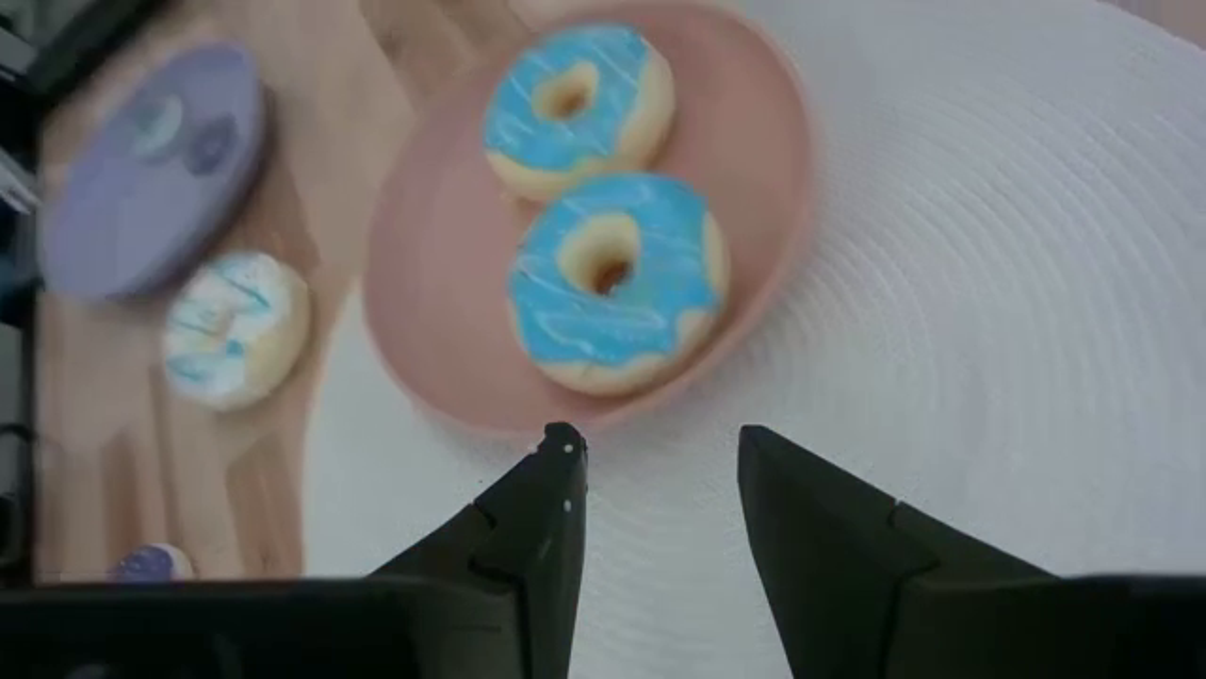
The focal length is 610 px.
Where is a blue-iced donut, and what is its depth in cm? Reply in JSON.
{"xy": [579, 114], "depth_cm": 23.9}
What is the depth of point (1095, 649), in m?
0.038
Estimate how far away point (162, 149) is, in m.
0.425
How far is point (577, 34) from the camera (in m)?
0.258
